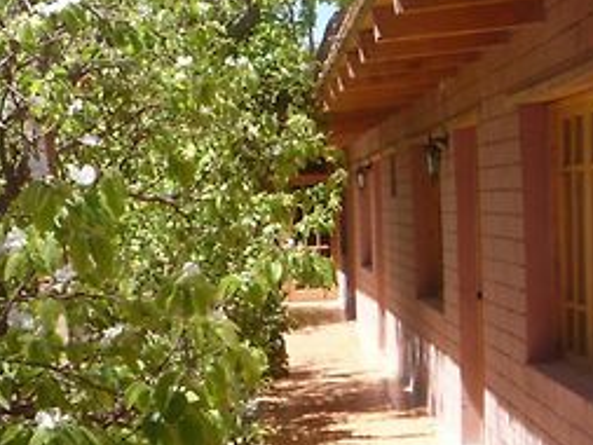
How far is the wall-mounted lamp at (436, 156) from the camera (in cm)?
975.8
